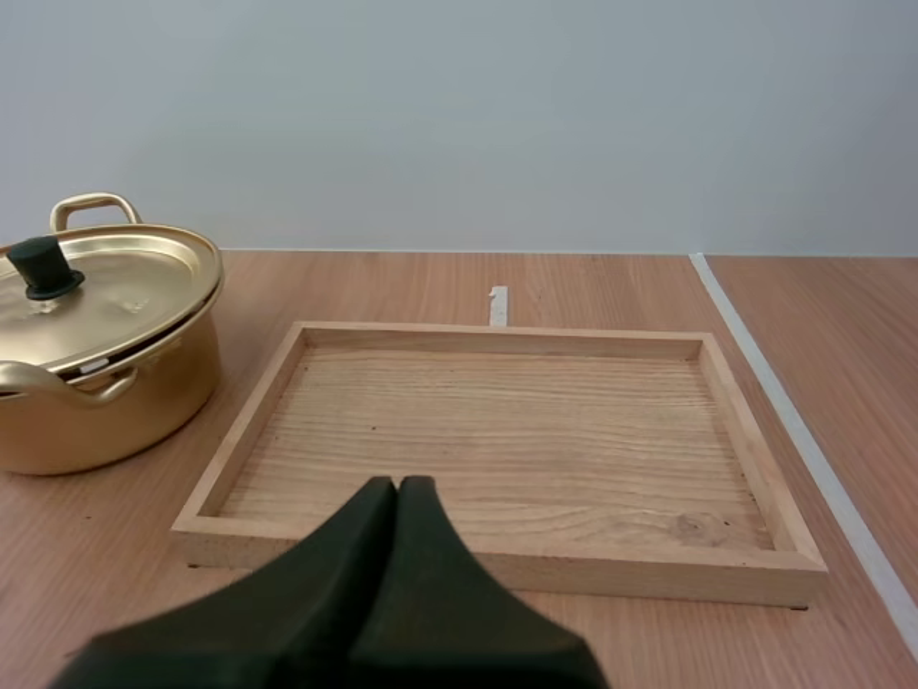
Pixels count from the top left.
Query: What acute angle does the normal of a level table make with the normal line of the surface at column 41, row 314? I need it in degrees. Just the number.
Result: 4
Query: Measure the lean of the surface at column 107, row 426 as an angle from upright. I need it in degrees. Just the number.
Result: 16
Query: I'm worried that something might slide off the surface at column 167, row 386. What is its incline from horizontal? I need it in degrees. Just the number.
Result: 76
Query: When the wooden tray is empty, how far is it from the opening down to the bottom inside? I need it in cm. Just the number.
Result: 1.6
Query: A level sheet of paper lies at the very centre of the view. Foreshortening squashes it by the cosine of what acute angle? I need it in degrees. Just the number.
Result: 54
